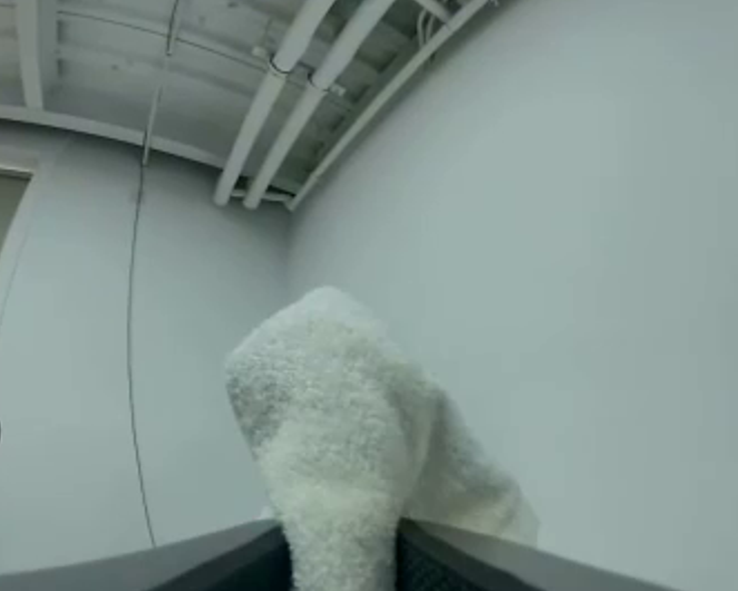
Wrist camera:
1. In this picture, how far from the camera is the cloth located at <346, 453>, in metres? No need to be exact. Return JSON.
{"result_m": 0.09}
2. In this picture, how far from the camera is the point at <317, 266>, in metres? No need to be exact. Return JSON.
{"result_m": 1.63}
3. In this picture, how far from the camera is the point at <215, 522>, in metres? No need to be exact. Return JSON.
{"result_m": 1.24}
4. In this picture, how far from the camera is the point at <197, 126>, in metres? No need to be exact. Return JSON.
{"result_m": 1.75}
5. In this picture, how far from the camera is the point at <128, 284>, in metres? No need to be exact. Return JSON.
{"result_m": 1.45}
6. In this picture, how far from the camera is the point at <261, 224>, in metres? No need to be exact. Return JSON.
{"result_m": 2.01}
